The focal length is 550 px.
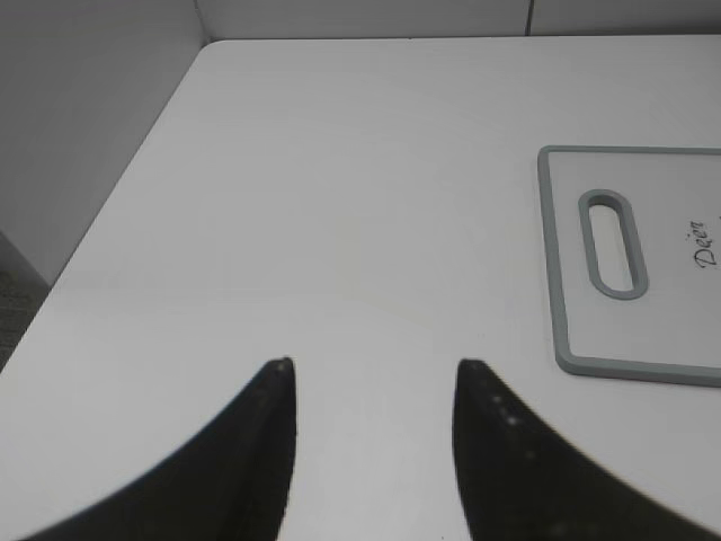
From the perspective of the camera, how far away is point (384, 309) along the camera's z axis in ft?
1.332

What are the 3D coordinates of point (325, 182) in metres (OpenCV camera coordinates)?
(-0.035, -0.065, 0.503)

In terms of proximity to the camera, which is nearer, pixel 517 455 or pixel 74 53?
pixel 517 455

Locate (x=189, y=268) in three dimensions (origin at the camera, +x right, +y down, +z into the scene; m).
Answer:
(-0.140, 0.012, 0.448)

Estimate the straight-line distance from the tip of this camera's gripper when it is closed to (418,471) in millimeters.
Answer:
232

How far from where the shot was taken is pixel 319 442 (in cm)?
34.5

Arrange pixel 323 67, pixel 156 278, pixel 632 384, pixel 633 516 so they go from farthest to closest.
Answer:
pixel 323 67 → pixel 156 278 → pixel 632 384 → pixel 633 516

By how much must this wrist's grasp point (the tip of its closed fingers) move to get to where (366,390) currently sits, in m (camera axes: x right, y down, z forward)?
(0.000, 0.058, 0.245)

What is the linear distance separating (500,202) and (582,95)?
17.7 cm

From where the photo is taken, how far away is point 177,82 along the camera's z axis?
628 millimetres

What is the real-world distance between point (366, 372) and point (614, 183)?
0.265 m

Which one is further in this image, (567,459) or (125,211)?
(125,211)

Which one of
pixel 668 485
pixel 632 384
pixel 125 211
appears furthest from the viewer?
pixel 125 211

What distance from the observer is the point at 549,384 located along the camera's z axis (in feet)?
1.173

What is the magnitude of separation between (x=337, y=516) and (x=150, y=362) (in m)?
0.172

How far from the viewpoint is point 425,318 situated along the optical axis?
0.398m

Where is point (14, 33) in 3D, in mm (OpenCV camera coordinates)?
(-250, -157, 397)

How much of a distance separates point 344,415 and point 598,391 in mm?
162

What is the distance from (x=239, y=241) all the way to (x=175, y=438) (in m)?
0.169

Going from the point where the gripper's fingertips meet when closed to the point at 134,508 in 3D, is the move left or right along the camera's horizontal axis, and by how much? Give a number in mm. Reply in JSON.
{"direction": "left", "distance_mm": 30}

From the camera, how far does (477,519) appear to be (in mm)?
100

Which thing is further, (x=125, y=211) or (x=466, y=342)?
(x=125, y=211)

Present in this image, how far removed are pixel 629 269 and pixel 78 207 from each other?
0.446m

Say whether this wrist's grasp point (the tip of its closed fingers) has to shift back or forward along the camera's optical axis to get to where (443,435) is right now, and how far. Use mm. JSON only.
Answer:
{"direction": "forward", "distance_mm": 221}

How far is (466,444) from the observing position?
10.5 cm

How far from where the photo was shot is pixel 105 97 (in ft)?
1.647

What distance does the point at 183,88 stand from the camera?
2.057 ft
